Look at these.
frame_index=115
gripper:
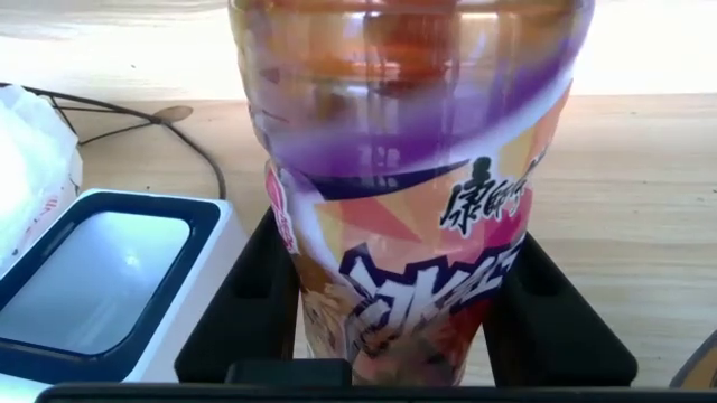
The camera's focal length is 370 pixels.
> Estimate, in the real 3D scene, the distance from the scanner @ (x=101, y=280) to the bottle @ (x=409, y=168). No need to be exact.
16 cm
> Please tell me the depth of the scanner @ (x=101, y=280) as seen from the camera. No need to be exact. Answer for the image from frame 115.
16 cm
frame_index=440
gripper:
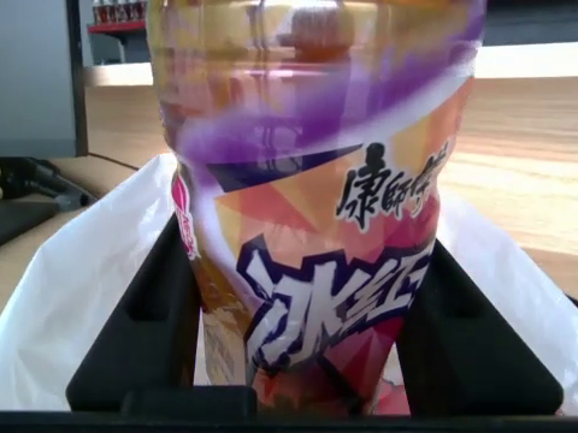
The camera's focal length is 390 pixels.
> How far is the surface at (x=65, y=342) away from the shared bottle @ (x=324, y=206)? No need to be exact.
15 cm
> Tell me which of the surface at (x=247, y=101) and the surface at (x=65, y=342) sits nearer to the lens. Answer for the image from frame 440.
the surface at (x=247, y=101)
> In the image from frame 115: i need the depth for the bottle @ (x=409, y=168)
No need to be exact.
6 cm
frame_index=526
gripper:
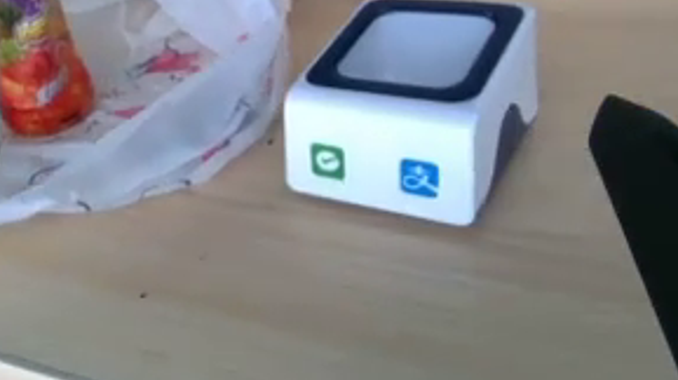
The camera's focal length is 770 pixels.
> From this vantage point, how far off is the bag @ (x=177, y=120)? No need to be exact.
42 cm
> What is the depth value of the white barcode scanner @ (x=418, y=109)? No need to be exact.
35 cm
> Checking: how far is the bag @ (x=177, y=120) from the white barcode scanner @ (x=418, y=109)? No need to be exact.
14 cm
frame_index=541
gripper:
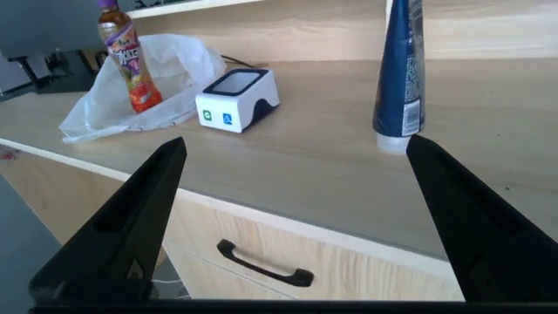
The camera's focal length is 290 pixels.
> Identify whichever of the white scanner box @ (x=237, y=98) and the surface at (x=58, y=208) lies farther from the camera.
the surface at (x=58, y=208)
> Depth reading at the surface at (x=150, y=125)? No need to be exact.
50 cm
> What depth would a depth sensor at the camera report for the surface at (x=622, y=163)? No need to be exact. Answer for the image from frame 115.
30 cm
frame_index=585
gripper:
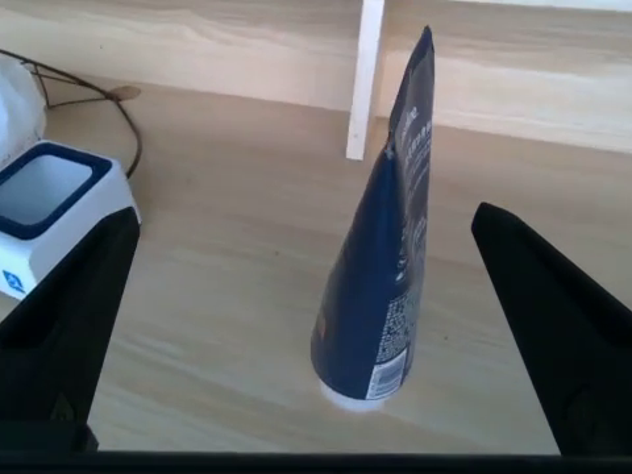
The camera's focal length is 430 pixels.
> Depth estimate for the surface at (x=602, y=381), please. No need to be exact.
8 cm
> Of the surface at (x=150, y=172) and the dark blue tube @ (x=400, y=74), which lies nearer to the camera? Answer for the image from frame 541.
the surface at (x=150, y=172)
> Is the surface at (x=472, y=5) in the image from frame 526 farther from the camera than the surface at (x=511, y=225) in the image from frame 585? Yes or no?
yes
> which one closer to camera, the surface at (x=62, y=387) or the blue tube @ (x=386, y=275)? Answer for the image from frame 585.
the surface at (x=62, y=387)
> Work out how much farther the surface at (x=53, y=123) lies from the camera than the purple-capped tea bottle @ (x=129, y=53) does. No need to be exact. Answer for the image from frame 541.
13 cm
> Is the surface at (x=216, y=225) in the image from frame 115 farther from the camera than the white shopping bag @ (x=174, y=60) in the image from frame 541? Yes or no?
no
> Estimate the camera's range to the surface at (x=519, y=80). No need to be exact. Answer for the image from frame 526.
40 cm
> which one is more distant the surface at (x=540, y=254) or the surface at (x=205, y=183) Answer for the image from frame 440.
the surface at (x=540, y=254)
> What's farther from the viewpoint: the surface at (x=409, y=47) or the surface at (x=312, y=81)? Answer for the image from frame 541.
the surface at (x=312, y=81)
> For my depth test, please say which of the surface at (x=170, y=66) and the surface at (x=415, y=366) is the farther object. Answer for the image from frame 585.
the surface at (x=170, y=66)
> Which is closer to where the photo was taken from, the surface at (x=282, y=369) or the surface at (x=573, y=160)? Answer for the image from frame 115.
the surface at (x=282, y=369)
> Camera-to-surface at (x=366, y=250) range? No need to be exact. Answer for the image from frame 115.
7 cm
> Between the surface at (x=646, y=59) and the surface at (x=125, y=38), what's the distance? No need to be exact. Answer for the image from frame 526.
37 cm
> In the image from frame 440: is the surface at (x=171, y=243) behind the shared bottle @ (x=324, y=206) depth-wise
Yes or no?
yes
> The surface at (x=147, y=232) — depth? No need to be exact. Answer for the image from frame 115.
18 cm
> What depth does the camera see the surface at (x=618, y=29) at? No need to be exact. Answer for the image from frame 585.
41 cm
